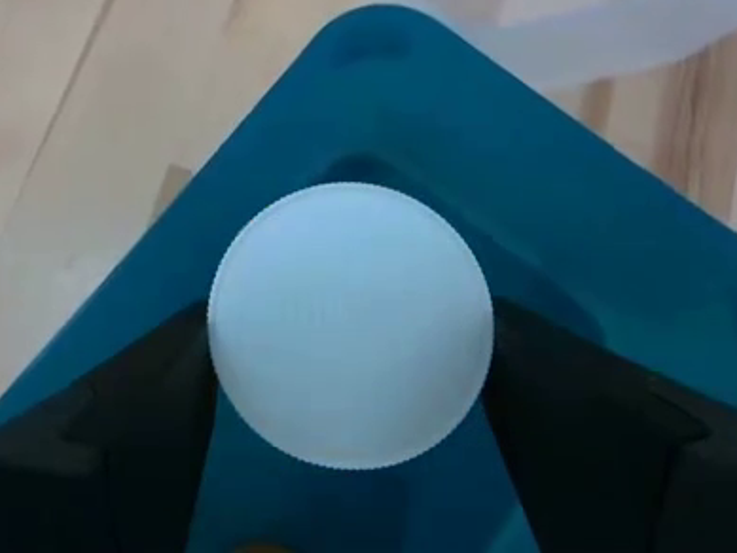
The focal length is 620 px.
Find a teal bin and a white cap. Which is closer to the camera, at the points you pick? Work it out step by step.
Teal bin: pixel (391, 110), depth ≈ 17.8 cm
White cap: pixel (349, 300), depth ≈ 9.5 cm
Compare the depths: 9.5 < 17.8
Closer: white cap
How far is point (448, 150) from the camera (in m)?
0.179
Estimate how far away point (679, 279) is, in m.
0.147
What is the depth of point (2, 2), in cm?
21.7
